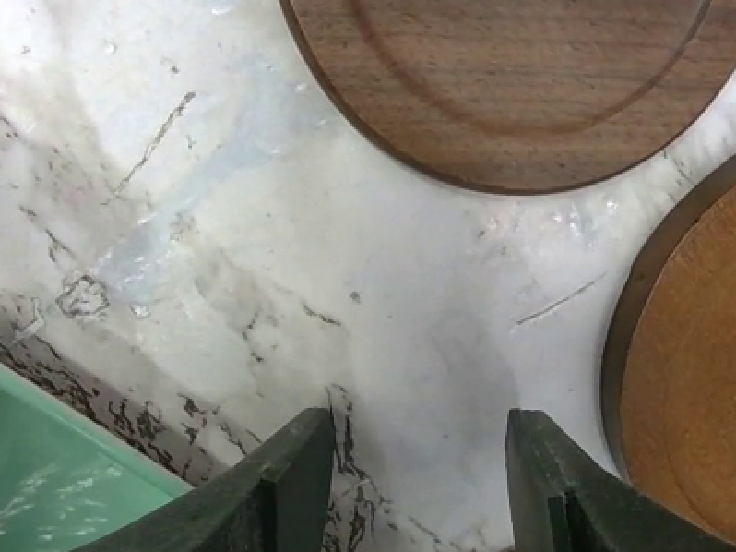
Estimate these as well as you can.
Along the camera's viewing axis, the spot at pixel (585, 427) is 16 cm out.
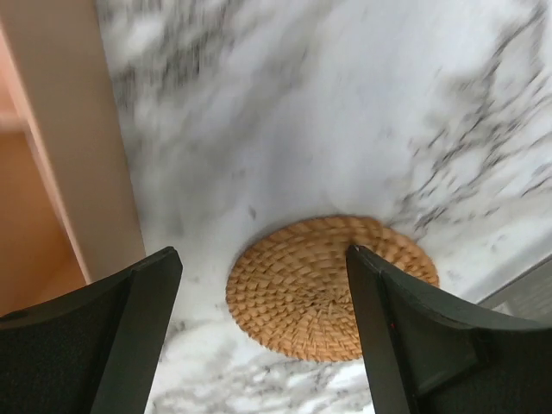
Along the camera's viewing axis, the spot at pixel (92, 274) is 12 cm out.
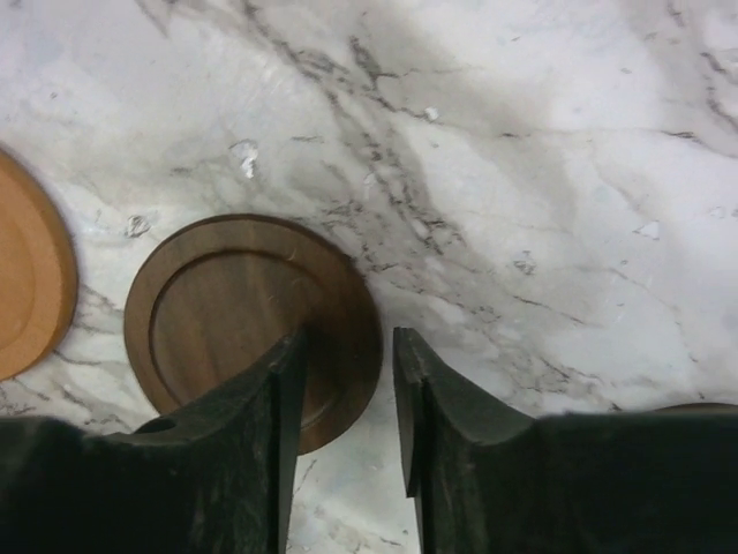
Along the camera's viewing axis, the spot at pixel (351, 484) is 17 cm out.
